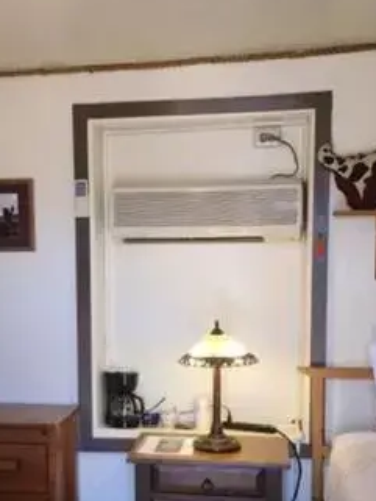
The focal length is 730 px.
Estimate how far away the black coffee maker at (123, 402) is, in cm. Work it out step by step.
Endpoints: (123, 370), (123, 428)
True span ≈ 25.9 cm
Span in the image = 428 - 370 = 58 px
Distance = focal length * true span / span in the image = 730 * 25.9 / 58 = 326.0 cm
